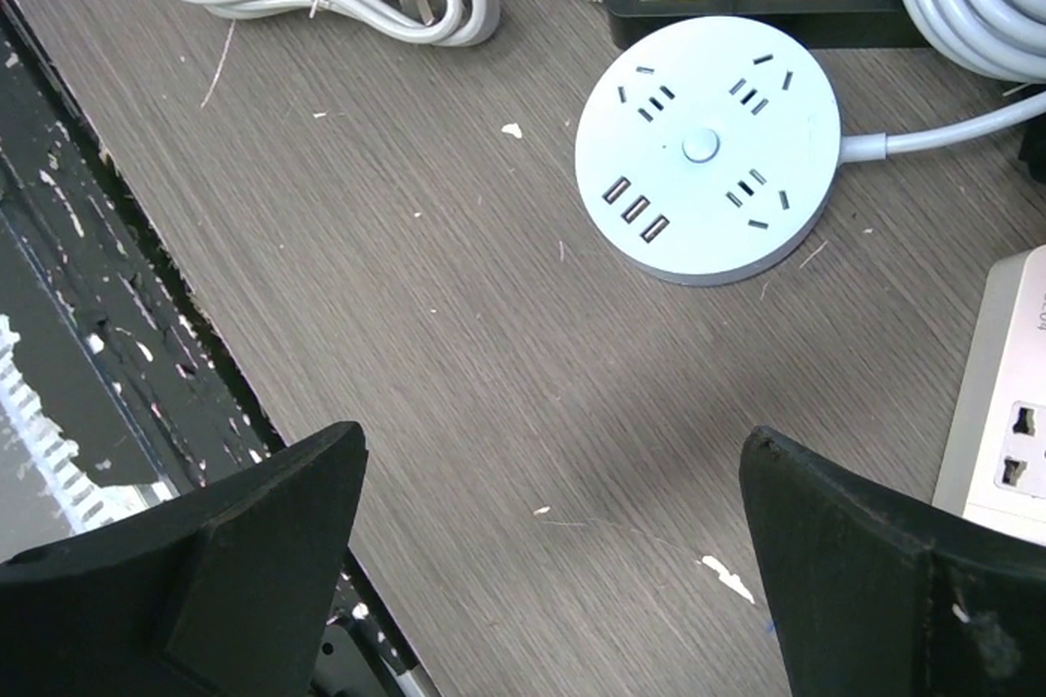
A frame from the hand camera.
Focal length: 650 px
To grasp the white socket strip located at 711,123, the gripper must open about 0.108 metres.
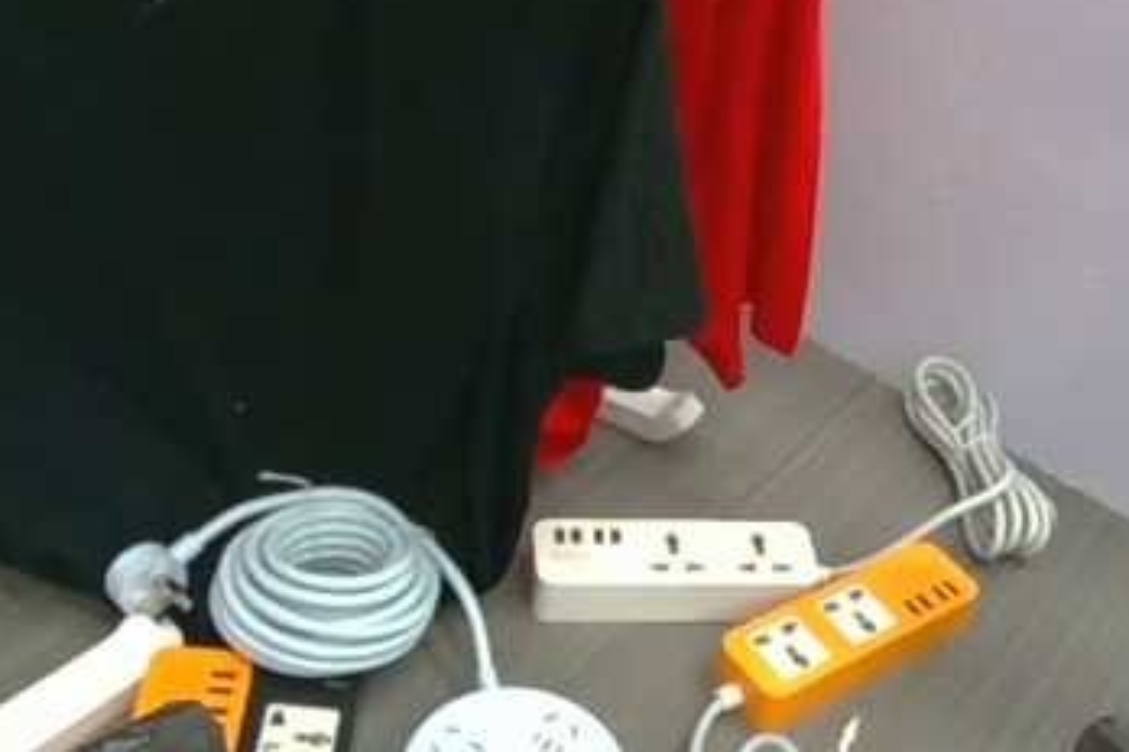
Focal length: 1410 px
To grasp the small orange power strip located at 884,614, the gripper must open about 0.058 metres.
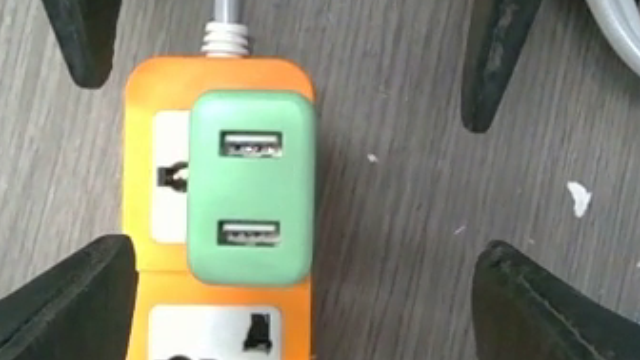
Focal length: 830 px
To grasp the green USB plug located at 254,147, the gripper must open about 0.025 metres.
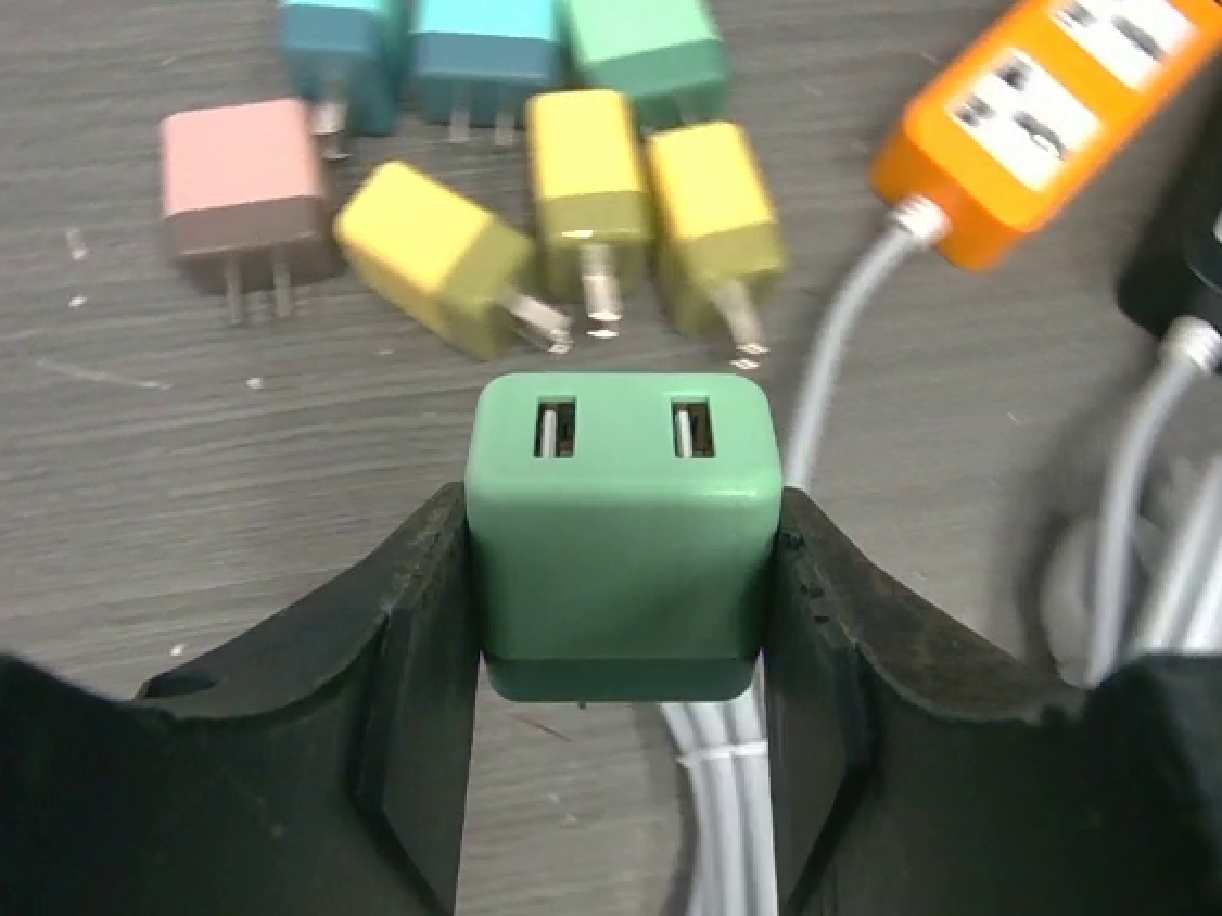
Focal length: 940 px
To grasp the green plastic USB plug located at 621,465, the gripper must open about 0.038 metres.
